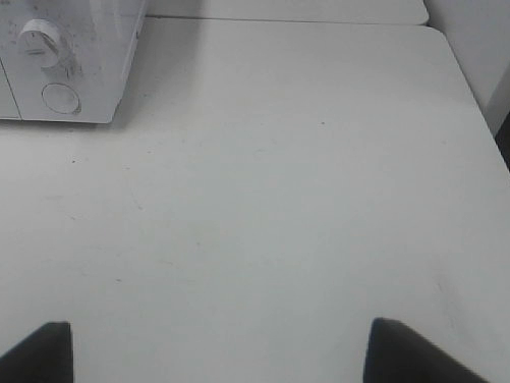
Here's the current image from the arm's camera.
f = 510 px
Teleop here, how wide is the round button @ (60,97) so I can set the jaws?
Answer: My estimate is 0.035 m.
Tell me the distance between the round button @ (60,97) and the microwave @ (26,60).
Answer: ~0.045 m
